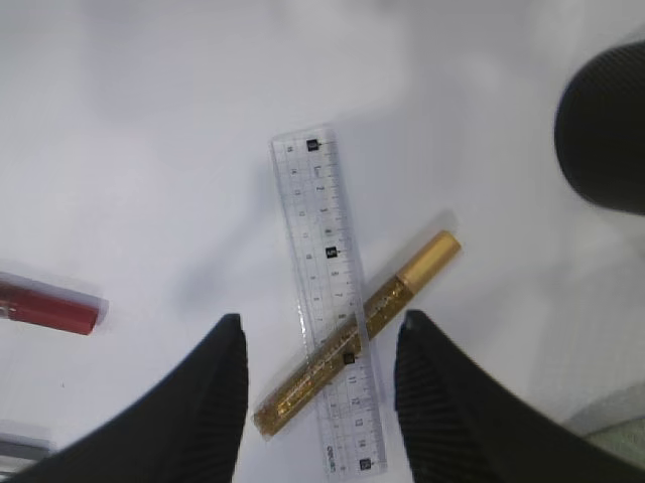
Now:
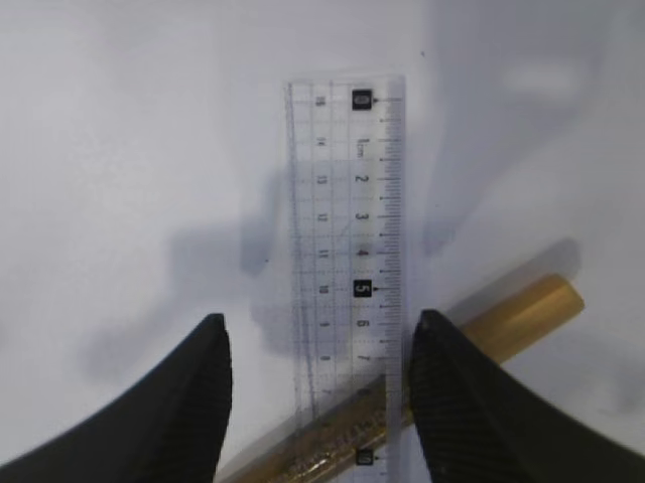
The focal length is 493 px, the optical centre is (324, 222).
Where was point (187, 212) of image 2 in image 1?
[224, 222]
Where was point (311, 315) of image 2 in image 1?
[304, 273]
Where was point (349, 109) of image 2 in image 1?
[306, 151]
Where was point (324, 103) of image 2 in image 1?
[292, 149]
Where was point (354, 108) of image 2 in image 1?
[309, 150]
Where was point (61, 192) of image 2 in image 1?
[152, 220]
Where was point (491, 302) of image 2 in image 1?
[408, 251]
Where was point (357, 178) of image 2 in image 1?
[317, 189]
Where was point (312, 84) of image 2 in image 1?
[284, 140]
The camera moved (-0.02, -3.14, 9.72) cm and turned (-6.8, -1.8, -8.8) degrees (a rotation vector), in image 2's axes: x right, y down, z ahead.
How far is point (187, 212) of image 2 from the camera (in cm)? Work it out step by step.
Match in image 1: (224, 222)
Lens distortion: small
With the camera's turn undone = (224, 222) rotated by (6.8, 1.8, 8.8) degrees = (245, 149)
Shift in y = 149 - 212 = -63 px
Pixels from centre = 149 - 222 = -73 px
Depth = (focal length * move down - pixels from centre * move ahead) / shift = (493 * (-3.14) - (-73) * 9.72) / (-63) = (-1548.02 - (-709.56)) / (-63) = -838.46 / (-63) = 13.3 cm
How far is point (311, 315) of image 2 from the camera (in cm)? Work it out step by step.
Match in image 1: (304, 273)
Lens distortion: small
With the camera's turn undone = (304, 273) rotated by (6.8, 1.8, 8.8) degrees = (316, 212)
Shift in y = 212 - 315 = -103 px
Pixels from centre = 212 - 222 = -10 px
Depth = (focal length * move down - pixels from centre * move ahead) / shift = (493 * (-3.14) - (-10) * 9.72) / (-103) = (-1548.02 - (-97.2)) / (-103) = -1450.82 / (-103) = 14.1 cm
